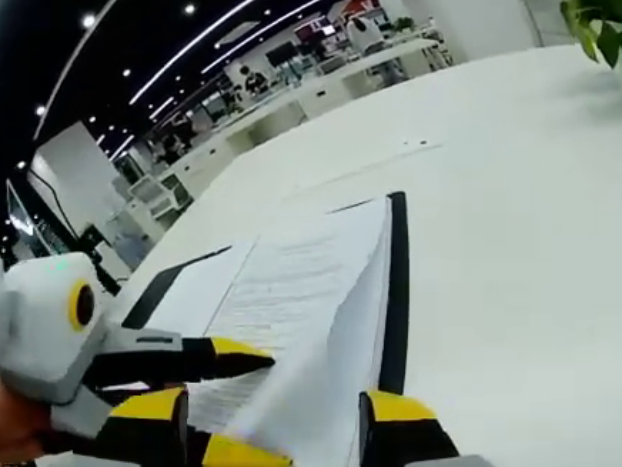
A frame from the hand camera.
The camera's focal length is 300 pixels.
- is the surface at column 278, row 302 further away than 0.13 m from cam
Answer yes or no.
- Yes
- Next, the distance between the surface at column 43, row 426 and the surface at column 240, row 202. Roughly is fine.
- Best guess: 0.57 m.
- From where this photo was taken, how far away is the surface at column 43, row 426? Roughly is fine.
- Estimated at 0.09 m.
